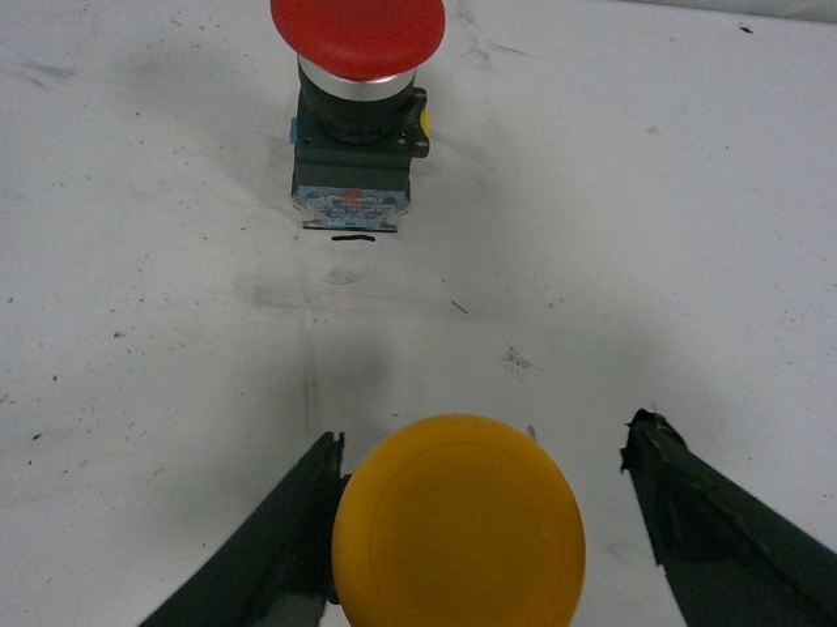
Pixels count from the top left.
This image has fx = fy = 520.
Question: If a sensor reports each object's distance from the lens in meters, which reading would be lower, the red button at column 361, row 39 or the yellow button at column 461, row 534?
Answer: The yellow button.

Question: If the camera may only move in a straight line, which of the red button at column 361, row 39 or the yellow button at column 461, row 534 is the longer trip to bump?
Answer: The red button.

